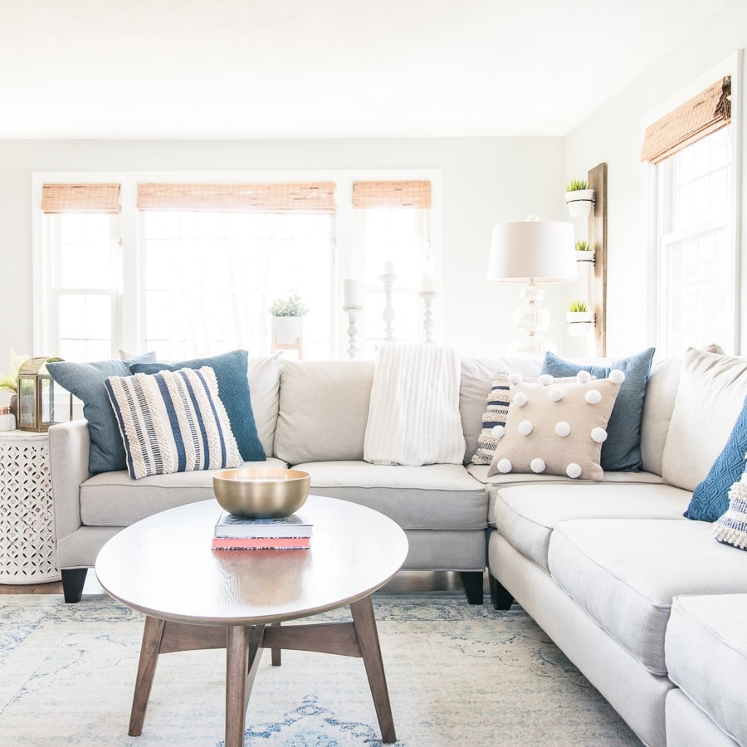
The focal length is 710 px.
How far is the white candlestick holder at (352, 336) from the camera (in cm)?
355.3
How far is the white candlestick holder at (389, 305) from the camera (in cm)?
354.2
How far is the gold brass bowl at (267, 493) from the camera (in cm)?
173.9
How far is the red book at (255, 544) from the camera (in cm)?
163.5
